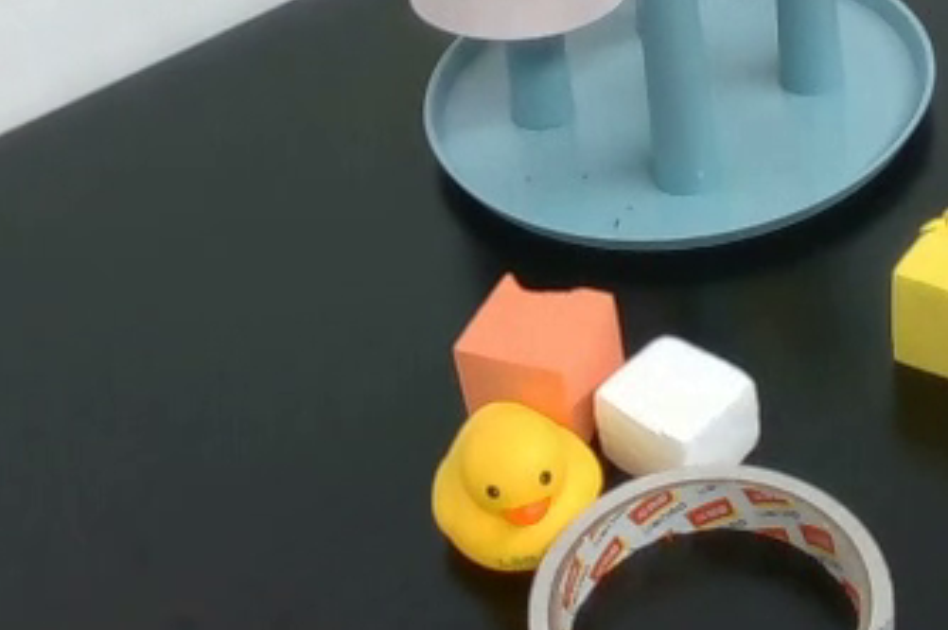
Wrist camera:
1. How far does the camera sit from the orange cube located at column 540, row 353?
49.7 centimetres or so.
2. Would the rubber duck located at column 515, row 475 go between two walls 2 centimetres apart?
no
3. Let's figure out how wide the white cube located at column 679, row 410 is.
I'd put it at 4.5 centimetres.
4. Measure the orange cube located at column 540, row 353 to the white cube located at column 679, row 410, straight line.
Around 4.5 centimetres.
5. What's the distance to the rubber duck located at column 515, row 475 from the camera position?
About 46.7 centimetres.
